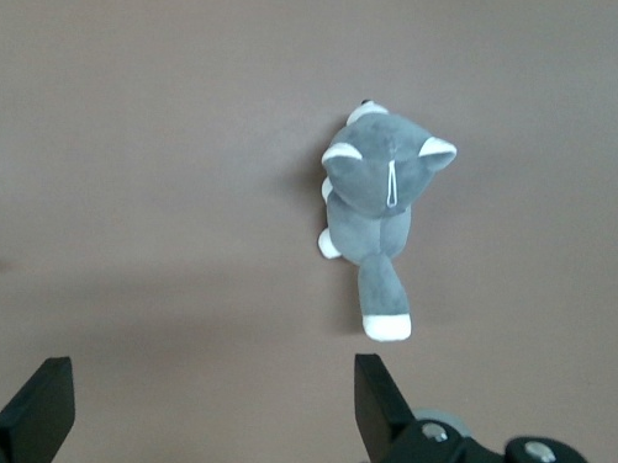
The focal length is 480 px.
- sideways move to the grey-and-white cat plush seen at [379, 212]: right: 160 mm
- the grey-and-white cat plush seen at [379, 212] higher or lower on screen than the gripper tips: higher
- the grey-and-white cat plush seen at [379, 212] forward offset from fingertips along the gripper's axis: 359 mm
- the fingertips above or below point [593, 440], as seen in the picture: above
